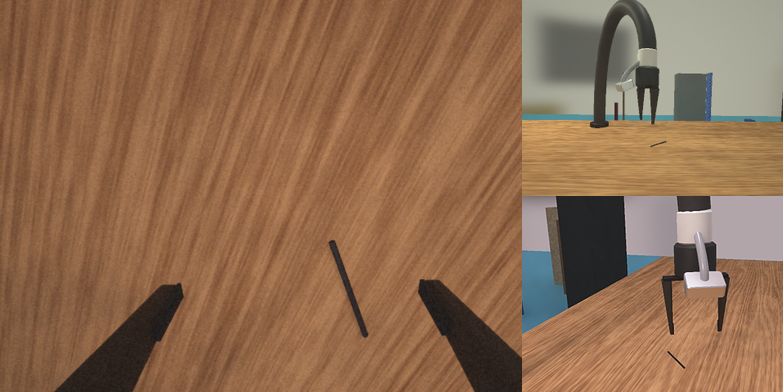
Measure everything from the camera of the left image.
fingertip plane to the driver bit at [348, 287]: 8.4 centimetres
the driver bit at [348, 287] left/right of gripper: right
